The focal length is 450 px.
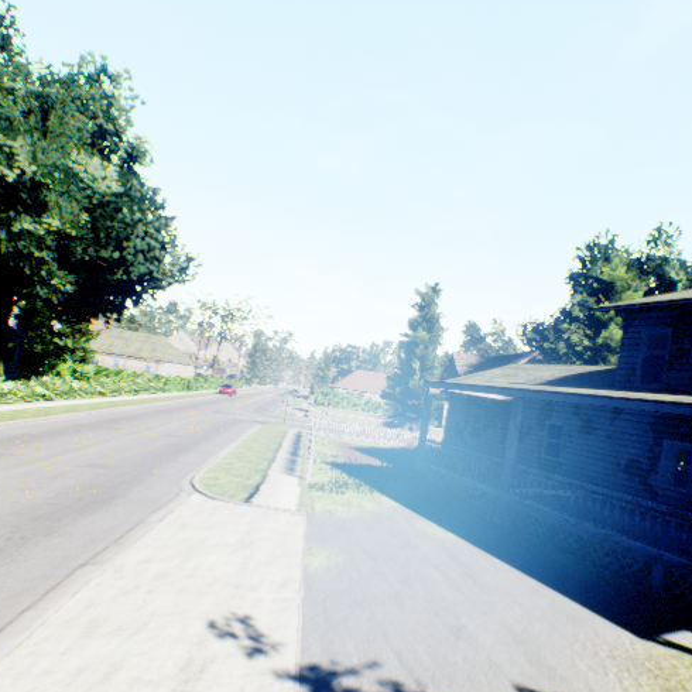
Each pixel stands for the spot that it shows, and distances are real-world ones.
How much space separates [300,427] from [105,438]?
17467 mm

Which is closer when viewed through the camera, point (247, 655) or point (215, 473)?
point (247, 655)

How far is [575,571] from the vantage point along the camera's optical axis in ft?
33.1

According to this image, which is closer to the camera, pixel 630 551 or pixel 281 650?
pixel 281 650

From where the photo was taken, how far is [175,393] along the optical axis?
174 feet

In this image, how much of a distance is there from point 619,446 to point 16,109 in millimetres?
38341

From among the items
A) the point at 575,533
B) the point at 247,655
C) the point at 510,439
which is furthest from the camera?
the point at 510,439

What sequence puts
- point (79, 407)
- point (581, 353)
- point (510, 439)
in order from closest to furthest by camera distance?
1. point (510, 439)
2. point (79, 407)
3. point (581, 353)

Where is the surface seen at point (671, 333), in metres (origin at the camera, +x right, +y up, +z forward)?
(11.20, 0.35, 14.67)

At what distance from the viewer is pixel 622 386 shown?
1587 cm

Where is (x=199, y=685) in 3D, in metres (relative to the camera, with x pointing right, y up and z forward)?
(-1.63, -3.83, 4.88)

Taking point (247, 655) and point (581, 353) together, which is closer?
point (247, 655)

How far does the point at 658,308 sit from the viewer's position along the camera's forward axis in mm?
14928

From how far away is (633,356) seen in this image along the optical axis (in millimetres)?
15716

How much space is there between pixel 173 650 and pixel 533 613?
239 inches

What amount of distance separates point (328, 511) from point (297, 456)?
8.35 metres

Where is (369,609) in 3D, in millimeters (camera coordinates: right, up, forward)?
(399, -4425, 7130)

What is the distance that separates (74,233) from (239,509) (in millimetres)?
22315

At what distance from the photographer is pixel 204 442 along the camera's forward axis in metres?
21.9

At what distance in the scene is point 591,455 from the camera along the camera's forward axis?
16372 mm

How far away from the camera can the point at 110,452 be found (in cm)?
1687

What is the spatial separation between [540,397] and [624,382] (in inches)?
207

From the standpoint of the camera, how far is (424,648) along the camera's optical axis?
6106 mm
